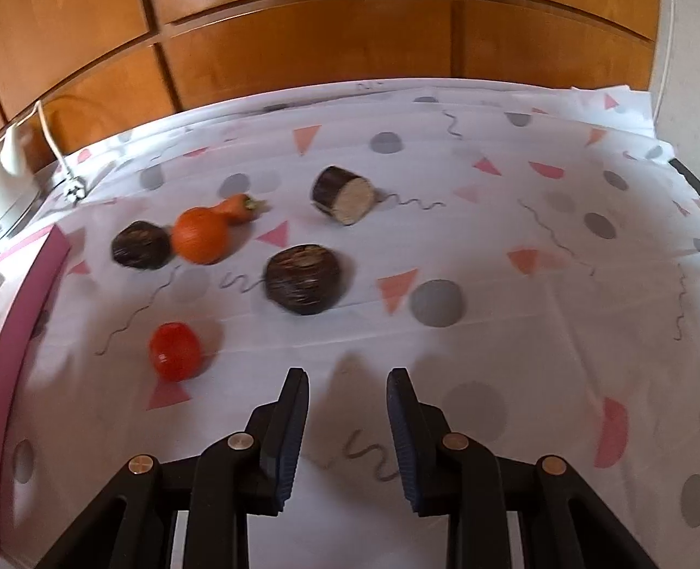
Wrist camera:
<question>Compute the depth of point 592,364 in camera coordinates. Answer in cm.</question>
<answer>13.8 cm.</answer>
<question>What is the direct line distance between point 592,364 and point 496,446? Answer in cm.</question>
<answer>7.1 cm.</answer>
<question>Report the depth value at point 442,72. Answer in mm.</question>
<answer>367 mm.</answer>
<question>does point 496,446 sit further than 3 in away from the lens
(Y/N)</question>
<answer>Y.</answer>
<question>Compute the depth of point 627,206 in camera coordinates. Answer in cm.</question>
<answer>22.1 cm.</answer>
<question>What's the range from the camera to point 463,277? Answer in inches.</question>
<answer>7.3 in.</answer>
